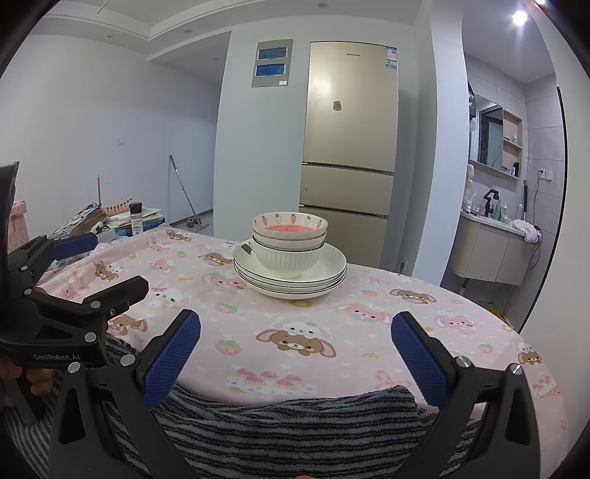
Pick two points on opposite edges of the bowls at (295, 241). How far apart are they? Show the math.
Real span ≈ 10.6 cm
Edges: (254, 240), (323, 242)
Apparent span = √((323 - 254)² + (242 - 240)²) = 69 px
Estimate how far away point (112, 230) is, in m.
0.464
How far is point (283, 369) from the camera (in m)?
0.222
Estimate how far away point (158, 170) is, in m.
2.579
